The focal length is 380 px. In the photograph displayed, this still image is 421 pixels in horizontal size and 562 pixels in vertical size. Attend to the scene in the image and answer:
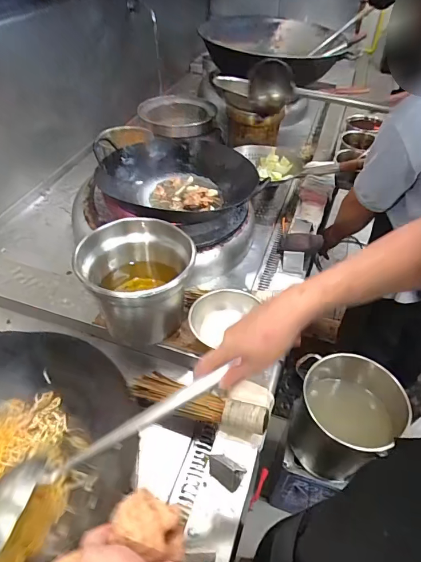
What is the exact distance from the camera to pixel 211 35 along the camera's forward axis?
5.822ft

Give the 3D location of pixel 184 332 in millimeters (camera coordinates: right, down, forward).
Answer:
(-59, 117, 861)

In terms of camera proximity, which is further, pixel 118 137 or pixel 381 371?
pixel 118 137

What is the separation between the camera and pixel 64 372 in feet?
2.11

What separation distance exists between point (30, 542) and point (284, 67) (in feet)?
3.75

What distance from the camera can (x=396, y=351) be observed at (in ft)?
3.59

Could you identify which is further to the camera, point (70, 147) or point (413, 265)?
point (70, 147)

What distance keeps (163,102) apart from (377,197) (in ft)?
3.29

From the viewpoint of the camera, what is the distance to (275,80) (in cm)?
103.2

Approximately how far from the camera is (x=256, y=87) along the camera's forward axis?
1039mm

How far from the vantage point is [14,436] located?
1.964ft

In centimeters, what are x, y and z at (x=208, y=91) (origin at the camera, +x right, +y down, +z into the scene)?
(-0.8, -79.9, 160.6)

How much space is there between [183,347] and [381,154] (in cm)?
58.4

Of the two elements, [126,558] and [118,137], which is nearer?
[126,558]

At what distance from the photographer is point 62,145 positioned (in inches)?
63.20

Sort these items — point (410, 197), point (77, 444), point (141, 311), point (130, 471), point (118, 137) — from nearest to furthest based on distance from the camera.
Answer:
point (130, 471) < point (77, 444) < point (141, 311) < point (410, 197) < point (118, 137)

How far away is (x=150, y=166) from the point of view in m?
1.21

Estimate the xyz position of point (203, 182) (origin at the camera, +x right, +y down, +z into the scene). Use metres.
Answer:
(-0.022, -0.302, 1.164)

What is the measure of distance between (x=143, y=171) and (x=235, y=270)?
424 mm

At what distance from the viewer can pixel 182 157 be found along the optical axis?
1171mm

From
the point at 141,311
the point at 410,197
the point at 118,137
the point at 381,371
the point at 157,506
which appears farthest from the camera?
the point at 118,137

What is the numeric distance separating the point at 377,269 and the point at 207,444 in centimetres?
49.7

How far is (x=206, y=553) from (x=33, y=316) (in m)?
0.65
